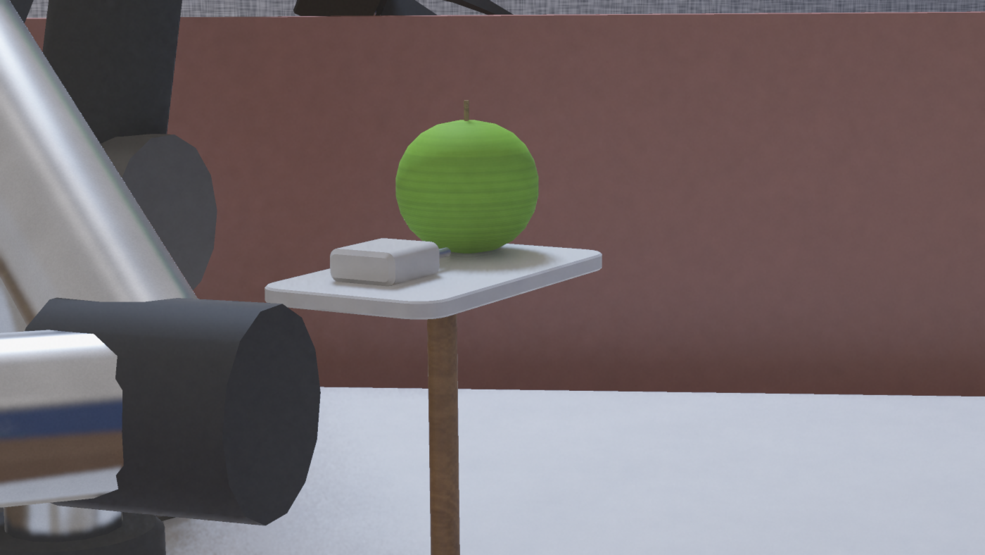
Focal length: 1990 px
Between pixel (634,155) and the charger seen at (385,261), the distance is 0.673 m.
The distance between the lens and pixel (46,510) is 0.988 m.
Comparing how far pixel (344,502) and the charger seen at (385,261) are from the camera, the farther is pixel (344,502).
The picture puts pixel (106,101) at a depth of 1.135 m.
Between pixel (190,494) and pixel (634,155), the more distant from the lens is pixel (634,155).
